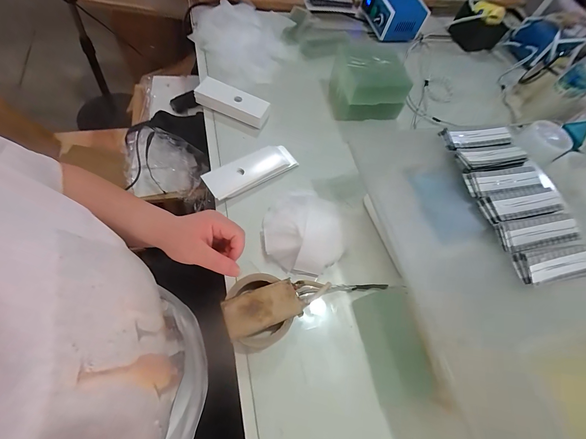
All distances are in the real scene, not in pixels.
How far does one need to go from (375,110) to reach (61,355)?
25.46 inches

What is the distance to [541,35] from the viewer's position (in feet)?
2.70

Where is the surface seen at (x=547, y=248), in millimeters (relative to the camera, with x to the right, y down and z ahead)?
(349, 40, 366)

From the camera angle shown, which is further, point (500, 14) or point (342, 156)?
point (500, 14)

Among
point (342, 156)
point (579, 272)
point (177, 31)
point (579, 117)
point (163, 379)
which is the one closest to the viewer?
point (163, 379)

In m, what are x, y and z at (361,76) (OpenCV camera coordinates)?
(0.135, -0.281, 0.523)

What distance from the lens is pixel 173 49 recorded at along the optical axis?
4.231 feet

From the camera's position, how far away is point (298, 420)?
0.34 metres

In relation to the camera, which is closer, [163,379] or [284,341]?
[163,379]

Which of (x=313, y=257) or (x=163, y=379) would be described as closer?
(x=163, y=379)

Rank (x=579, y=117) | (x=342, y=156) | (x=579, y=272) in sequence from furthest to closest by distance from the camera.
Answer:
(x=579, y=117) → (x=342, y=156) → (x=579, y=272)

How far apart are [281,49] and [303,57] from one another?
0.06 meters

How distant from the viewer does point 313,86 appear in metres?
0.65

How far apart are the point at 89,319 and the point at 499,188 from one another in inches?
20.94

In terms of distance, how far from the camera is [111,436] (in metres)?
0.21

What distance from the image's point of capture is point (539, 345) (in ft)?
1.01

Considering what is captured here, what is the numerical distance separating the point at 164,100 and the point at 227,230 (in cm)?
70.0

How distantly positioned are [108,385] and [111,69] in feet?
5.32

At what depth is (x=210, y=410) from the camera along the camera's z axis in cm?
48.2

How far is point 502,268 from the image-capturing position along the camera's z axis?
0.36m

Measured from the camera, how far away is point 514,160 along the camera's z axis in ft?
1.43

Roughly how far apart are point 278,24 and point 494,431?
864 mm

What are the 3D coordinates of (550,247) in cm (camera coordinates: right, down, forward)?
(35.7, 3.9, 36.9)
